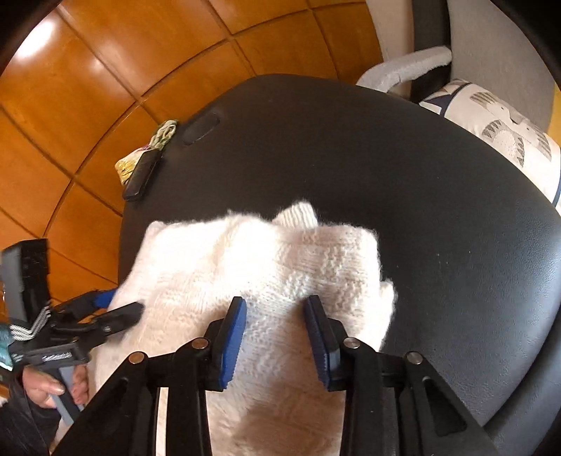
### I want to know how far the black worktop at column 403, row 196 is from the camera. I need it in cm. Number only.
17.5

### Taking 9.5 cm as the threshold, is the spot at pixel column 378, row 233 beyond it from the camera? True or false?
true

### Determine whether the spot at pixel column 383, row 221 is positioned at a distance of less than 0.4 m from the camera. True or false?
true

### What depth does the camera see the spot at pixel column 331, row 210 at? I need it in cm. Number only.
19.9

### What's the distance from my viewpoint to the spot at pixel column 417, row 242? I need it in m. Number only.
0.152

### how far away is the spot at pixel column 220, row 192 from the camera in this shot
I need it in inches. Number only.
11.0

